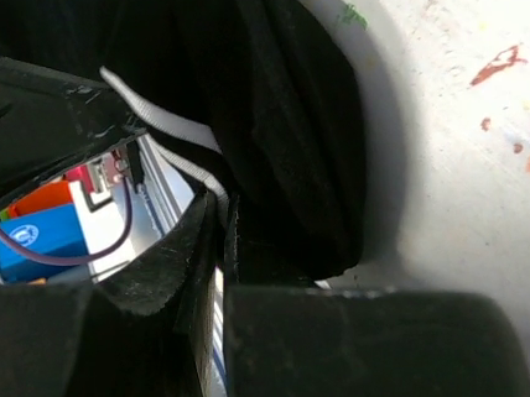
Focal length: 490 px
### Give the lateral move that would center the gripper on the fabric at (240, 87). Use centimeters.
0.5cm to the right

